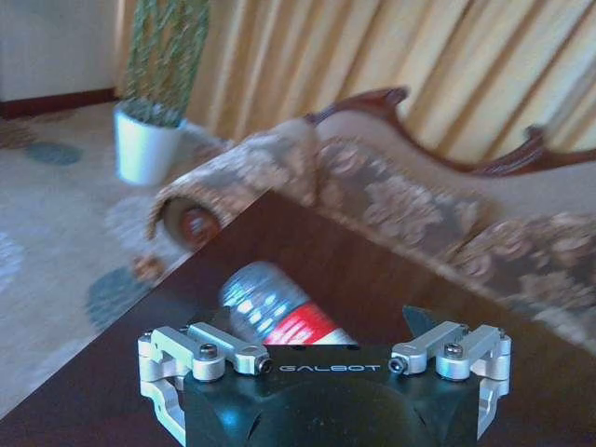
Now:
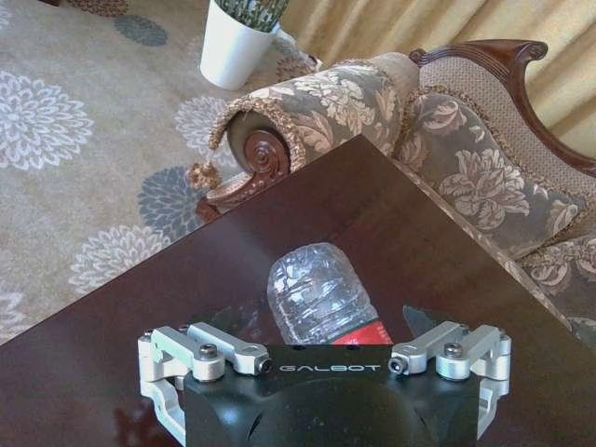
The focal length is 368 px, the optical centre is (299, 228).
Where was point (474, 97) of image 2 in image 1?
[366, 139]
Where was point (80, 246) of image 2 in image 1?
[32, 374]
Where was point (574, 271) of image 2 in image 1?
[494, 256]
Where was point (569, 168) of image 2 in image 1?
[459, 175]
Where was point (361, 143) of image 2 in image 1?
[271, 196]
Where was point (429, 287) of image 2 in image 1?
[355, 285]
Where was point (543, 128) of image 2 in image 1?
[429, 149]
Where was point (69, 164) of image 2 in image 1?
[5, 294]
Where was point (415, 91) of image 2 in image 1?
[317, 146]
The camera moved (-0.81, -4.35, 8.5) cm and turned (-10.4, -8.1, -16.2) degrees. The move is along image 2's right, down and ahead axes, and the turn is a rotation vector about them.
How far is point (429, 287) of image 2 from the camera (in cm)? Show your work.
Same point in image 1: (355, 285)
Lens distortion: small
Corrected for the turn = (355, 285) rotated by (10.4, 8.1, 16.2) degrees = (399, 240)
Shift in y = 240 - 287 = -47 px
Pixels from centre = 240 - 228 = 12 px
Depth = (focal length * move down - pixels from centre * move ahead) / shift = (368 * (-4.35) - 12 * 8.5) / (-47) = (-1600.8 - 102) / (-47) = -1702.8 / (-47) = 36.2 cm
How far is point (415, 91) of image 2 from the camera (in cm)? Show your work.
Same point in image 1: (317, 146)
Lens distortion: small
Corrected for the turn = (317, 146) rotated by (10.4, 8.1, 16.2) degrees = (406, 87)
Shift in x = 406 - 415 = -9 px, too small to triangulate
Depth ~ 129.4 cm
